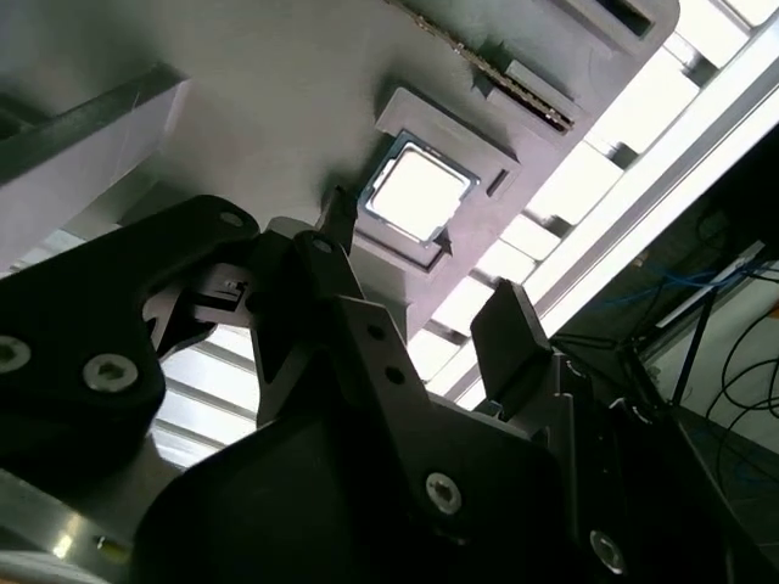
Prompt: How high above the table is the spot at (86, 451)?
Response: 16.3cm

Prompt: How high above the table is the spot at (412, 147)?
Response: 2.0cm

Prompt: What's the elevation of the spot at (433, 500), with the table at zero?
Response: 16.5cm

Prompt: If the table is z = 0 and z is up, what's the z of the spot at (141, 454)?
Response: 16.1cm

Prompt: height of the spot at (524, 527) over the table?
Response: 16.3cm

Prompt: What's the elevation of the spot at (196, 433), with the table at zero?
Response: 0.0cm

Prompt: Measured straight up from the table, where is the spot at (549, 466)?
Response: 14.8cm

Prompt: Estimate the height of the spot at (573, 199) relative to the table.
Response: 0.0cm

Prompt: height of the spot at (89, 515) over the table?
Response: 17.0cm

